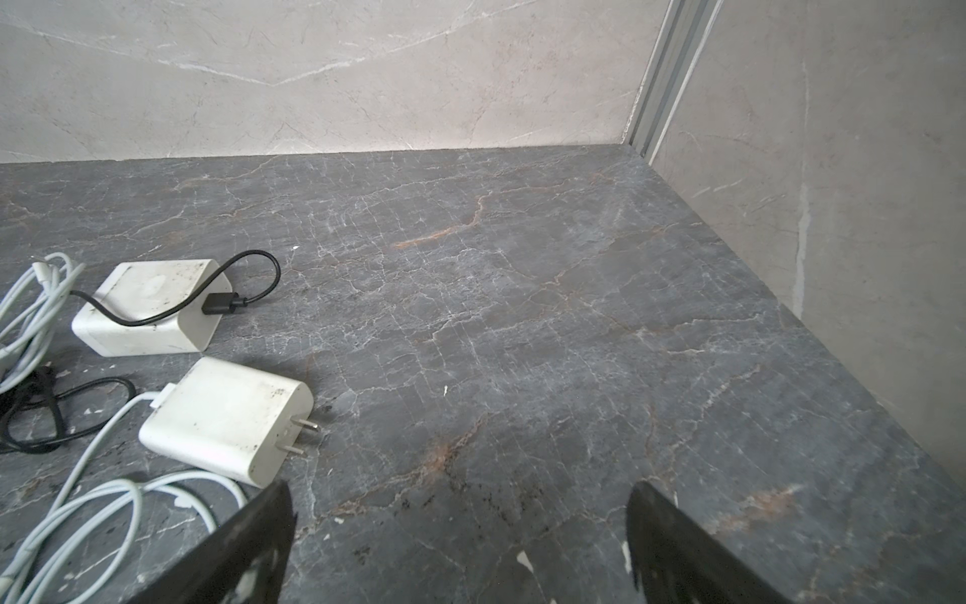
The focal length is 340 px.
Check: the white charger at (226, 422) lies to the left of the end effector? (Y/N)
Y.

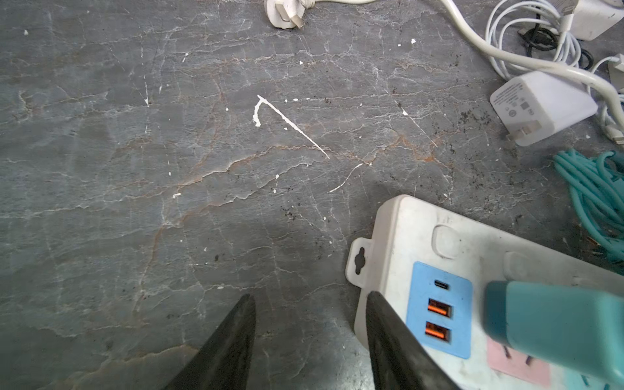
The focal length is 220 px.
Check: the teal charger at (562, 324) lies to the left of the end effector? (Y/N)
N.

